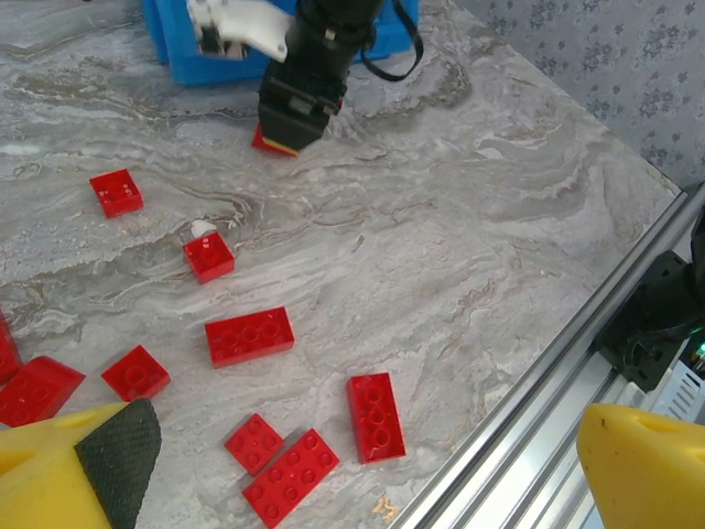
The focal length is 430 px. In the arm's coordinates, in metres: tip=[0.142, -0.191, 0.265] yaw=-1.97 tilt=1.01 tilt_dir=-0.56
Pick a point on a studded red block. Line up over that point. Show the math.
Studded red block: pixel (275, 493)
Where the gripper would land: (278, 493)
Gap right in the image ≈ -0.001 m
Gap up in the image ≈ 0.001 m
Image right, in the arm's axes = (cos(yaw), sin(yaw)) = (cos(-1.97), sin(-1.97)) = (-0.389, -0.921)
Image up, in the arm's axes = (-sin(yaw), cos(yaw)) = (0.921, -0.389)
Move = gap right · image right + gap up · image up = -0.001 · (-0.389, -0.921) + 0.001 · (0.921, -0.389) = (0.001, 0.001) m
Target = tip + move = (0.142, -0.191) + (0.001, 0.001) = (0.143, -0.190) m
Distance to move = √(0.001² + 0.001²) = 0.001 m
Lined up to begin with (within 0.02 m)? 0.001 < 0.02, so yes
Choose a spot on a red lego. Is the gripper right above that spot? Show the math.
Red lego: pixel (370, 396)
Where the gripper would land: (278, 493)
Gap right in the image ≈ 0.065 m
Gap up in the image ≈ 0.069 m
Image right, in the arm's axes = (cos(yaw), sin(yaw)) = (cos(-1.97), sin(-1.97)) = (-0.389, -0.921)
Image up, in the arm's axes = (-sin(yaw), cos(yaw)) = (0.921, -0.389)
Move = gap right · image right + gap up · image up = 0.065 · (-0.389, -0.921) + 0.069 · (0.921, -0.389) = (0.038, -0.087) m
Target = tip + move = (0.142, -0.191) + (0.038, -0.087) = (0.180, -0.278) m
Distance to move = √(0.038² + (-0.087)²) = 0.095 m
Lined up (within 0.02 m)? 0.095 ≥ 0.02, so no
